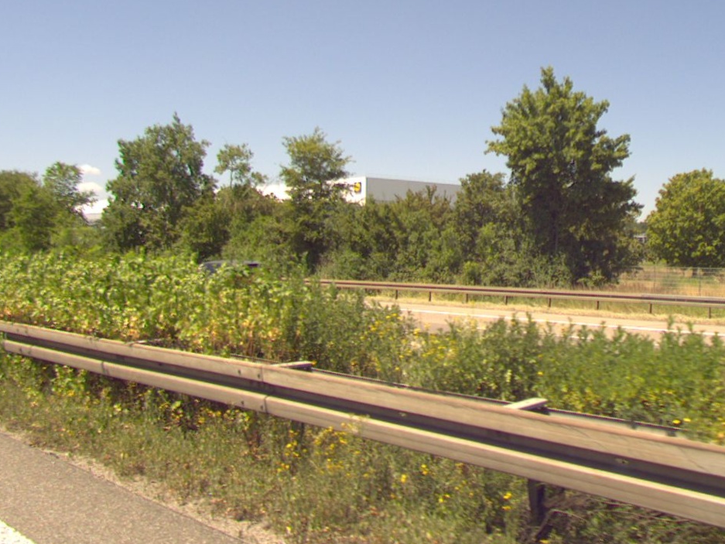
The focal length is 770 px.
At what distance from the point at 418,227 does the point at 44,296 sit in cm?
2878

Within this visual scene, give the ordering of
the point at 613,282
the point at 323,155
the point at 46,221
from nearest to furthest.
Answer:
the point at 613,282, the point at 323,155, the point at 46,221

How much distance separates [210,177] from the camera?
6003 cm

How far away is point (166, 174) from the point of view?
182ft

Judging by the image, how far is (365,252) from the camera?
37.8m

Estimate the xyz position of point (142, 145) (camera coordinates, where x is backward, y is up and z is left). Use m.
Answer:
(-63.06, 9.71, 16.89)

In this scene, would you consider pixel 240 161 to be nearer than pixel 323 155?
No

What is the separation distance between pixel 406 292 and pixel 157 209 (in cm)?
2918

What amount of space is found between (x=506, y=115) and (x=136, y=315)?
26504 millimetres

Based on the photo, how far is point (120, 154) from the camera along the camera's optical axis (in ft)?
203

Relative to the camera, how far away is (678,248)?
59.6 m

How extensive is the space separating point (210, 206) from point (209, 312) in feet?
148

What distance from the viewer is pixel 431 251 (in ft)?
117

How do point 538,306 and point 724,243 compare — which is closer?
point 538,306

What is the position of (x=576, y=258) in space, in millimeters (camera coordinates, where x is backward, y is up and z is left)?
(-29555, 506, -8439)

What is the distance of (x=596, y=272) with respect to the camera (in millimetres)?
29198

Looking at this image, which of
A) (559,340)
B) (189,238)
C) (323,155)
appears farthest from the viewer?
(189,238)

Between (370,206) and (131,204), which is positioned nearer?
(370,206)

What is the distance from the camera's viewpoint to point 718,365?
1217 centimetres

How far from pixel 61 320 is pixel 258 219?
136 feet

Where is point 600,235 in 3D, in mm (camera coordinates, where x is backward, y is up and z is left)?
(-31330, 1468, -10006)

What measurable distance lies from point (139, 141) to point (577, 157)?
144 ft

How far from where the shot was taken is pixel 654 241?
61.1 m
